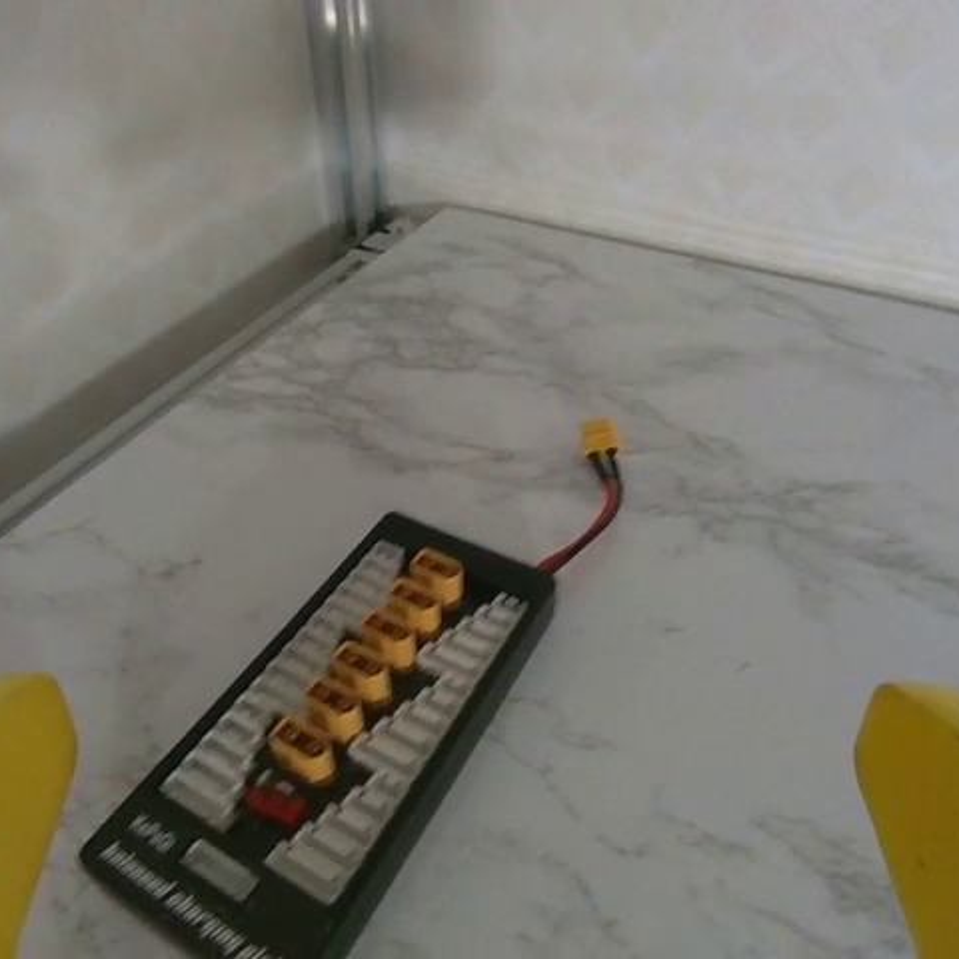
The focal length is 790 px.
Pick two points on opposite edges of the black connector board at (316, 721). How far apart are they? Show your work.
True span ≈ 6.8 cm
Edges: (252, 664), (429, 820)
Span in pixels = √((429 − 252)² + (820 − 664)²) = 236 px
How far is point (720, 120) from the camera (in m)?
0.427
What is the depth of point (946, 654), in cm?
25.4
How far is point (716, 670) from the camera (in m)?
0.251
